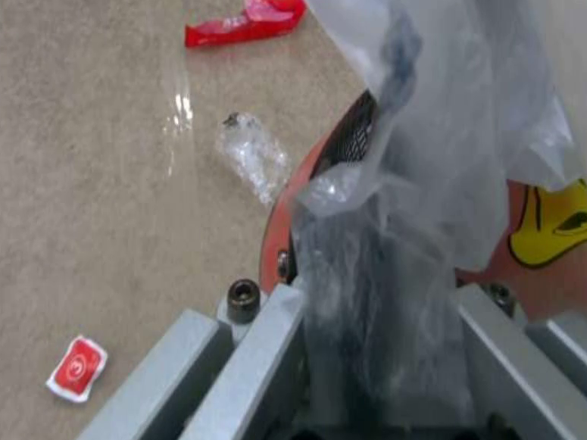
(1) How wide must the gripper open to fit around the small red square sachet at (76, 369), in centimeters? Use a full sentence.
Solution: Side to side, the width of the small red square sachet at (76, 369) is about 4.1 cm.
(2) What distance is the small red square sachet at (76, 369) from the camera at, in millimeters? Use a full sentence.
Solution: Relative to the camera, the small red square sachet at (76, 369) sits at a depth of 405 mm.
